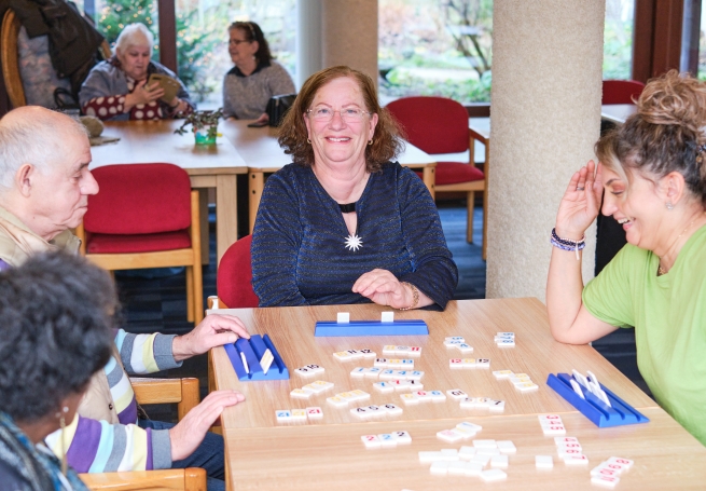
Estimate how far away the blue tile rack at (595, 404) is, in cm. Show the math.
Endpoints: (547, 376), (648, 420)
Physical size ≈ 23.0 cm
Size in the image = √((648 − 547)² + (420 − 376)²) = 110 px
Focal length ≈ 910 px
Depth = focal length × physical size / size in the image = 910 × 23.0 / 110 = 190.3 cm
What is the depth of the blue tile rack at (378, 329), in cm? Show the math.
Endpoints: (314, 329), (428, 327)
Physical size ≈ 30.6 cm
Size in the image = √((428 − 314)² + (329 − 327)²) = 114 px
Depth = focal length × physical size / size in the image = 910 × 30.6 / 114 = 244.3 cm
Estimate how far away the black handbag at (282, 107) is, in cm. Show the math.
Endpoints: (293, 93), (273, 126)
Physical size ≈ 27.0 cm
Size in the image = √((293 − 273)² + (126 − 93)²) = 39 px
Depth = focal length × physical size / size in the image = 910 × 27.0 / 39 = 630.0 cm
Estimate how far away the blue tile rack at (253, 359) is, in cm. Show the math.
Endpoints: (224, 346), (288, 378)
Physical size ≈ 17.6 cm
Size in the image = √((288 − 224)² + (378 − 346)²) = 72 px
Depth = focal length × physical size / size in the image = 910 × 17.6 / 72 = 222.4 cm
